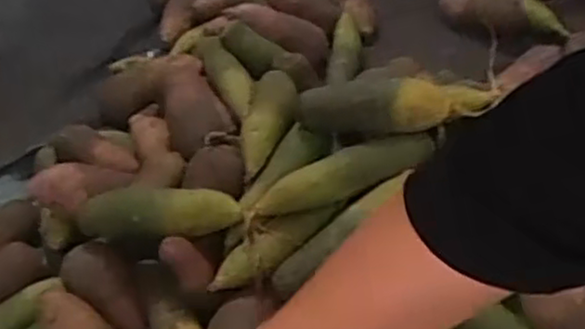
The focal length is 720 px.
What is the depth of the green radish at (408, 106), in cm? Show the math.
Edge pixels: (297, 105), (497, 98)
Physical size ≈ 23.4 cm
Size in pixels = √((497 - 297)² + (105 - 98)²) = 200 px
Distance from the camera = focal length × physical size / size in pixels = 720 × 23.4 / 200 = 84.2 cm
